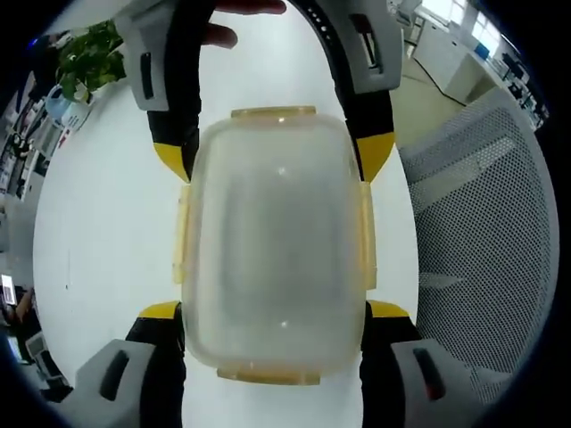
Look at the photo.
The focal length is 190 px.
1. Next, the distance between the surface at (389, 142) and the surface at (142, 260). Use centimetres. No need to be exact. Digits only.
26
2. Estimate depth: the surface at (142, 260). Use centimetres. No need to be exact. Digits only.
18
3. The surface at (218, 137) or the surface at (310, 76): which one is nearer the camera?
surface at (218, 137)
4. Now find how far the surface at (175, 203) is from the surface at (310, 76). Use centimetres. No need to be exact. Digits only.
26
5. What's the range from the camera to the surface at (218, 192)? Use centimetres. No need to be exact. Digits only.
14
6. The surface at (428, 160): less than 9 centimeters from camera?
No.
